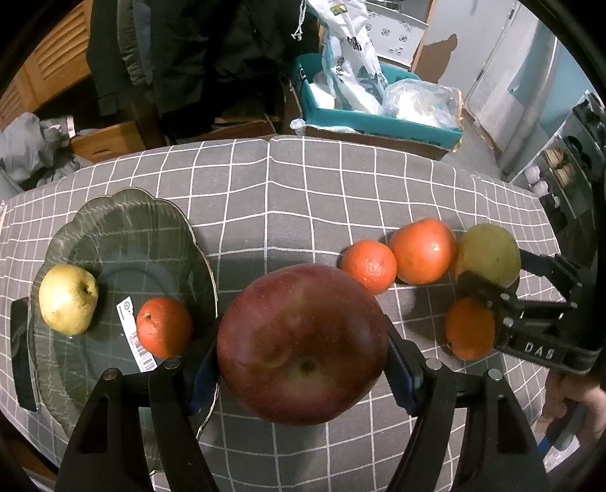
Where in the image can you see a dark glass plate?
(125, 227)

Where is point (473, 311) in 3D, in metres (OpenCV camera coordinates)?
(0.150, 0.049, 0.158)

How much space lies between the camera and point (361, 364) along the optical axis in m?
0.07

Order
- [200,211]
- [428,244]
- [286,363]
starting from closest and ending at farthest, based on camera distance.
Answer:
[286,363] < [428,244] < [200,211]

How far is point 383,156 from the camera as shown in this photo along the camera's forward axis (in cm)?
23.7

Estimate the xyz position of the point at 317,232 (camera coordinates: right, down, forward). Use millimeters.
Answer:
(14, -19, 201)

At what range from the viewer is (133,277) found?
0.18 meters

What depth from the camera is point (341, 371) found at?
72mm

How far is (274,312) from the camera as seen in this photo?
2.89 inches

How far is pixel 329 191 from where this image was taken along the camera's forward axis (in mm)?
227

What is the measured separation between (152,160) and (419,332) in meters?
0.34

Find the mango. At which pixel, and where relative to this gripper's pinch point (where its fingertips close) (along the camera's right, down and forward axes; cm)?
(489, 254), offset (14.2, -3.6, 0.3)

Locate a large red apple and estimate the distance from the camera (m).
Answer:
(303,344), 0.071 m

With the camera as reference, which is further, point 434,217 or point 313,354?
point 434,217

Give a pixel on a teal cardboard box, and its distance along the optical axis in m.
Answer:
[379,125], 0.352 m

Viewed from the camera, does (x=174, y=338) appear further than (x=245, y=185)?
No

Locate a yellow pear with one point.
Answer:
(68, 299)

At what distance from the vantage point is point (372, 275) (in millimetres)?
164

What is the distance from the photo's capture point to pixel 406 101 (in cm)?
36.7

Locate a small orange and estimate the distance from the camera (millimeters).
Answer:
(165, 327), 133 millimeters

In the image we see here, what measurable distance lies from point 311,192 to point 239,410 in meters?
0.20

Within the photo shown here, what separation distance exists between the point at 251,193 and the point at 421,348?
21.6 cm

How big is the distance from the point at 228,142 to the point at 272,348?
23.0 cm
